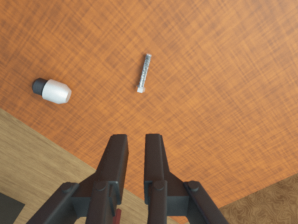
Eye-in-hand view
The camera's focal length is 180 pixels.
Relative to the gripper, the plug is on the left.
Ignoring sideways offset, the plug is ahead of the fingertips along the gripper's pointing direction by 8 cm.
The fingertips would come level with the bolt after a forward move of 9 cm.
